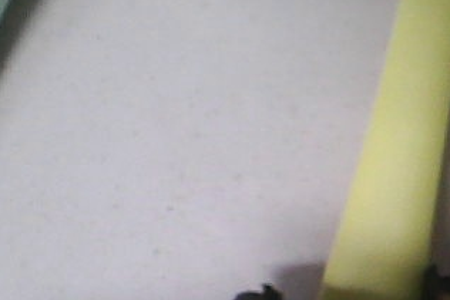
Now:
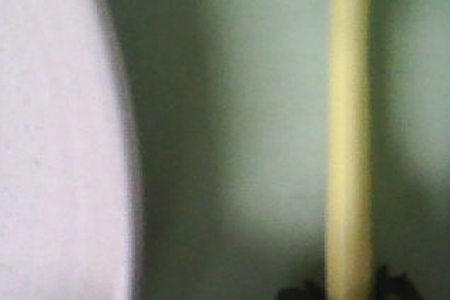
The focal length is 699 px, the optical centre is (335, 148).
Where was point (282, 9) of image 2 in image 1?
out of view
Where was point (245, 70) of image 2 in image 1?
out of view
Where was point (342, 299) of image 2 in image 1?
moved
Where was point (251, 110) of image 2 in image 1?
out of view
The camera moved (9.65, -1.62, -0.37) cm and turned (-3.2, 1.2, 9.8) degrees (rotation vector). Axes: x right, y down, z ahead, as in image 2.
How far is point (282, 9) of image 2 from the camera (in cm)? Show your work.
In image 1: out of view, so can't triangulate
Estimated depth ≈ 12.1 cm
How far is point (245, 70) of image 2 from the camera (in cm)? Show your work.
In image 1: out of view, so can't triangulate
Estimated depth ≈ 12.3 cm
